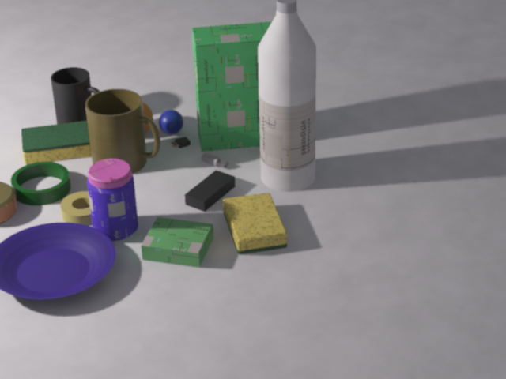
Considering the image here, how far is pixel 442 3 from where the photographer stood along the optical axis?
2.385m

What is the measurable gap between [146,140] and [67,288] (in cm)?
41.5

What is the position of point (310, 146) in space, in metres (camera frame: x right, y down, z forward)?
(0.090, -0.067, 1.778)

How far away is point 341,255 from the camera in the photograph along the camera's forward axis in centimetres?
166.3

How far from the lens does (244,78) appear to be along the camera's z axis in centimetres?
184.7

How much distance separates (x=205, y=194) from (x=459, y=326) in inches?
18.24

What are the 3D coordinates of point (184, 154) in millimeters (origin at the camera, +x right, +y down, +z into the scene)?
(-115, -59, 1907)

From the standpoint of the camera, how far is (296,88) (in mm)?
1705

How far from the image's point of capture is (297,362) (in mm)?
1474

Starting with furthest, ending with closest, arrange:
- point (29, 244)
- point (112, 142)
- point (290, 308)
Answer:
point (112, 142) → point (29, 244) → point (290, 308)

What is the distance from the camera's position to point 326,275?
63.90 inches

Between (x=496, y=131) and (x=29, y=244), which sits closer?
(x=29, y=244)

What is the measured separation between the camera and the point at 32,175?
185.1 centimetres

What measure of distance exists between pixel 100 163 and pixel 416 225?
48.4 centimetres

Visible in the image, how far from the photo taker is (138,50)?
7.337 ft

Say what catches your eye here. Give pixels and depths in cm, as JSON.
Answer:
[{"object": "sponge", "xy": [55, 142], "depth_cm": 189.1}, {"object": "plate", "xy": [54, 260], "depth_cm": 166.3}]

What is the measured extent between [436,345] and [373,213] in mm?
311

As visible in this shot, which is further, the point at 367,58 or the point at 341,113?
the point at 367,58
